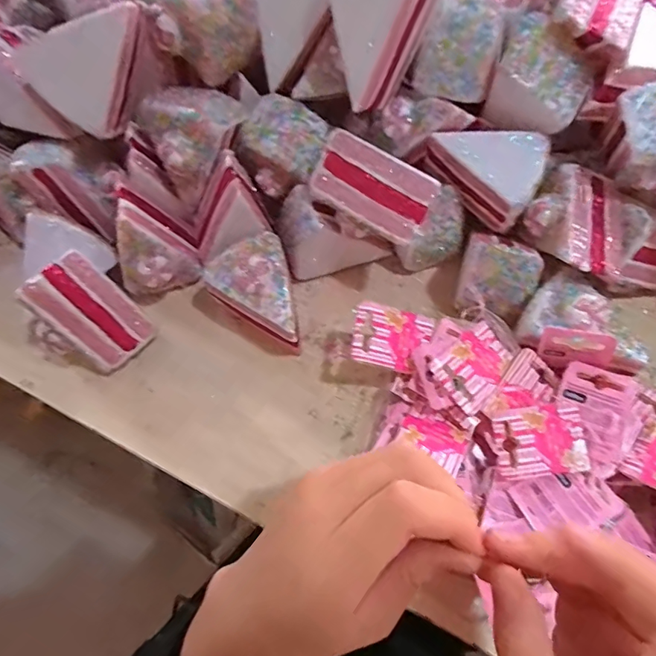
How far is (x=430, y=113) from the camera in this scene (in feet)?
1.120

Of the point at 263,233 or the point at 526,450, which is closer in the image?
the point at 526,450

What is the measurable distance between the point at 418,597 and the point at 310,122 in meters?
0.355

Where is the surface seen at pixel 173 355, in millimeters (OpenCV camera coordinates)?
(-126, 24, 392)

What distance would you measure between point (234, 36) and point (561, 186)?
0.258m

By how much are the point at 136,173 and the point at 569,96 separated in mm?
313

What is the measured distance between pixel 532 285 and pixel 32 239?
369 mm

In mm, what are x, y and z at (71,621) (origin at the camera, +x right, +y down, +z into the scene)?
(-531, 615, 981)

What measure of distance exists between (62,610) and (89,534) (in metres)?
0.156

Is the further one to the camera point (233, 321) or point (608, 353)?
point (233, 321)

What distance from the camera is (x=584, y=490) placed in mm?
276

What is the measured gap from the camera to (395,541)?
0.152 meters

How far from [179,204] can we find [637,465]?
0.385 metres

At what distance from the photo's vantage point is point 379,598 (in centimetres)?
17.9

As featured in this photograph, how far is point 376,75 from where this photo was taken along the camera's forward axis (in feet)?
1.067

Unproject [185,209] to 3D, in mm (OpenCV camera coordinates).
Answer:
(-115, -96, 396)

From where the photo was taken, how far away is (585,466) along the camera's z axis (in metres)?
0.281

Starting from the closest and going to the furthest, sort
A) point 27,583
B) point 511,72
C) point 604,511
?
point 604,511 → point 511,72 → point 27,583

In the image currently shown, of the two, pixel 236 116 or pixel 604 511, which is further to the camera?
pixel 236 116

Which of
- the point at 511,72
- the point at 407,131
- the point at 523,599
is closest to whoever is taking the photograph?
the point at 523,599

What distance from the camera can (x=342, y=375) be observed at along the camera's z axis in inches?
14.22

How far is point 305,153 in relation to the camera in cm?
36.2

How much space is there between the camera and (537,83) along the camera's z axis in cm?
30.9
